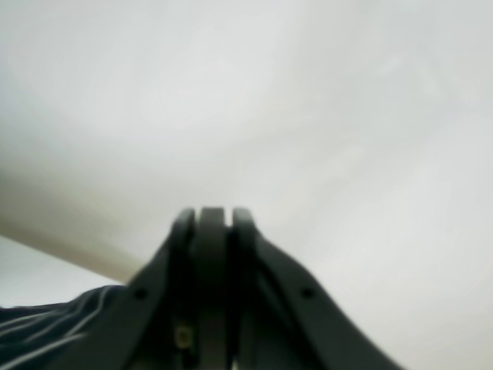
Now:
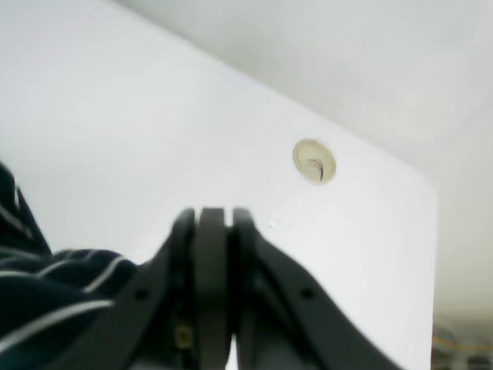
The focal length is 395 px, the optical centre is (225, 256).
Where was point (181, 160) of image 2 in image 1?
out of view
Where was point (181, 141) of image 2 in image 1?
out of view
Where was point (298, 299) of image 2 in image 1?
on the gripper
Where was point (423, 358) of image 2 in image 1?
out of view
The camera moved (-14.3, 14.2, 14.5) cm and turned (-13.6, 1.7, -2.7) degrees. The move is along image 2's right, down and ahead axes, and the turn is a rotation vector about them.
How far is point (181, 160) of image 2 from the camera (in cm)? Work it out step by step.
In image 1: out of view, so can't triangulate
Depth by eye ≈ 41.9 cm
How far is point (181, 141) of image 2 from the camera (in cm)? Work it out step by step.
In image 1: out of view, so can't triangulate
Depth by eye ≈ 42.5 cm
